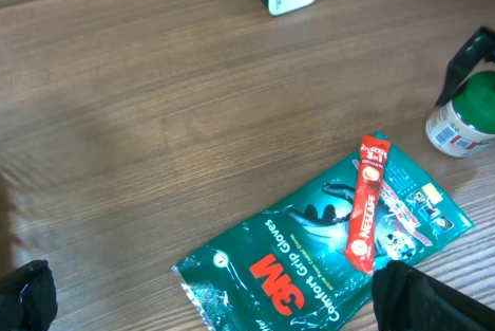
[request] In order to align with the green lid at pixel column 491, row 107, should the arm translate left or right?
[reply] The side of the gripper that the green lid at pixel column 491, row 107 is on is the right.
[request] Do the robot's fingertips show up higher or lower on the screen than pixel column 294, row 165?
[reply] In the picture, the robot's fingertips appear lower than pixel column 294, row 165.
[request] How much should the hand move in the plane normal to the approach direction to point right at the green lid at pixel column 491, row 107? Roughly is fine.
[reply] Aligning the claw with the green lid at pixel column 491, row 107 in the gripper's frame takes 27cm right and 3cm down.
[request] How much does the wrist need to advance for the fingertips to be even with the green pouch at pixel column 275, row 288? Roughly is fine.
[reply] To be level with the green pouch at pixel column 275, row 288, the gripper must still advance 17cm.
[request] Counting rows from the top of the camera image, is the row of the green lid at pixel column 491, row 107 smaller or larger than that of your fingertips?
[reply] The row number is smaller for the green lid at pixel column 491, row 107.
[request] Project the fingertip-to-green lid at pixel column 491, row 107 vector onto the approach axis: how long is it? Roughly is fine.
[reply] The fingertips would draw level with the green lid at pixel column 491, row 107 after a forward move of 25cm.
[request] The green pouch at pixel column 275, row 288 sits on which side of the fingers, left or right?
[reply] To bring the tool in line with the green pouch at pixel column 275, row 288, nudge it right.
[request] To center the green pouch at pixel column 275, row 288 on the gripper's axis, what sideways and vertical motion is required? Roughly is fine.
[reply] Aligning the claw with the green pouch at pixel column 275, row 288 in the gripper's own frame takes 5cm right and 18cm down.
